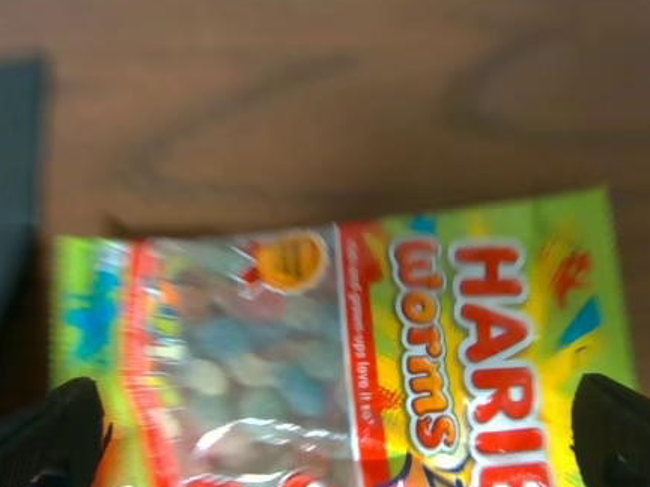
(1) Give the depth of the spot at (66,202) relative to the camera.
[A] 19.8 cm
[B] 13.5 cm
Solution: A
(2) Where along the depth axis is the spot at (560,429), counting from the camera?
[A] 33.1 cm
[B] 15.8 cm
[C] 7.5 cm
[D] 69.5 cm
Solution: B
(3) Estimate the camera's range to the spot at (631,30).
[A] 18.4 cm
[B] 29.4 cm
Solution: A
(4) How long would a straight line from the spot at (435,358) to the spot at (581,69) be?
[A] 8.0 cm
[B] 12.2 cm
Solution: B
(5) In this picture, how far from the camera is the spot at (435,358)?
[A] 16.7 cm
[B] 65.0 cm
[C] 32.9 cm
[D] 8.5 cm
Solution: A
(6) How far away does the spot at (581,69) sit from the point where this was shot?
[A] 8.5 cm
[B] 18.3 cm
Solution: B
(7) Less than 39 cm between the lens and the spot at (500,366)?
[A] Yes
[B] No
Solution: A
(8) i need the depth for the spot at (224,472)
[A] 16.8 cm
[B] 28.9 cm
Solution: A
